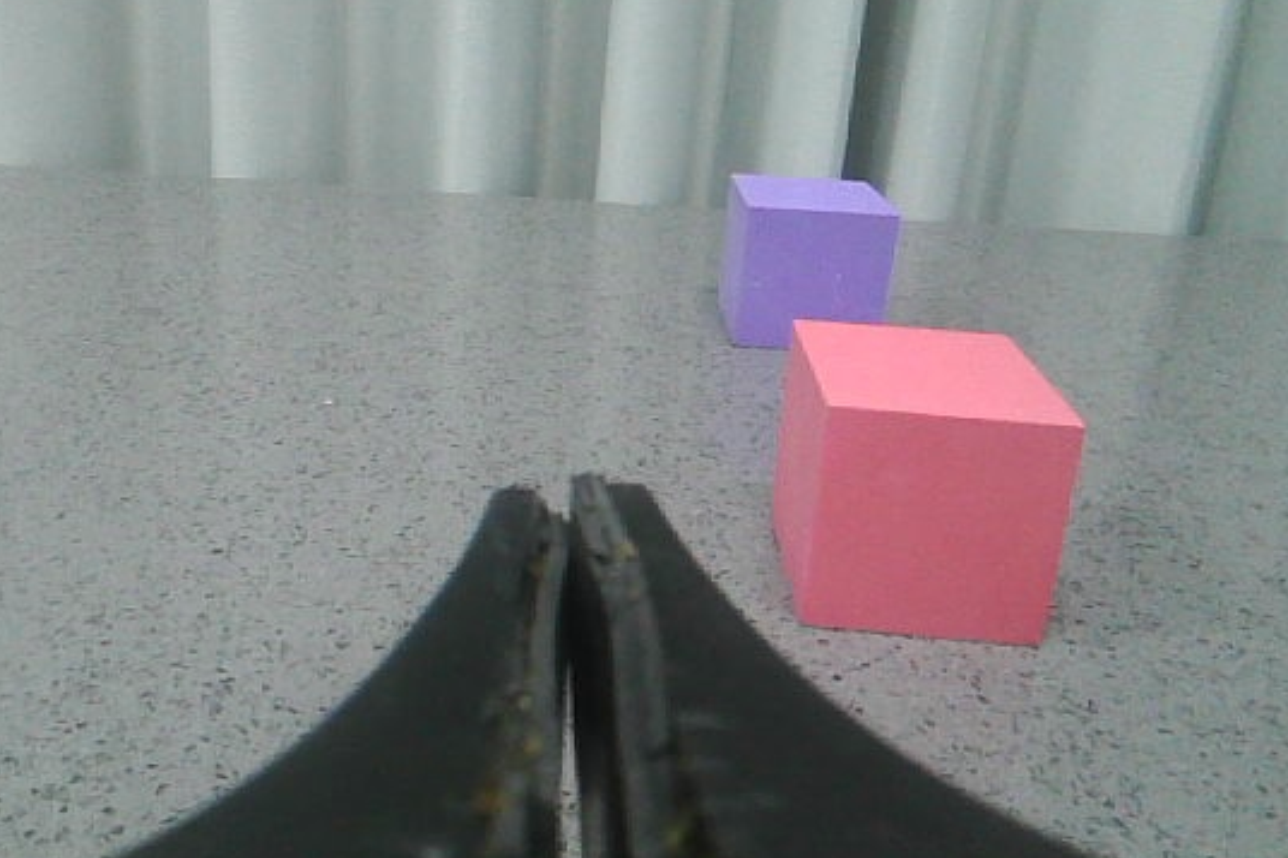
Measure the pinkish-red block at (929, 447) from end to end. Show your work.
Physical size ≈ 8.2 cm
Edge pixels: (913, 632), (940, 330)
Size in the image = √((940 - 913)² + (632 - 330)²) = 303 px
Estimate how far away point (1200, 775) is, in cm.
25.5
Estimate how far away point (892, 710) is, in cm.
26.9
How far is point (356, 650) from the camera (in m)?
0.279
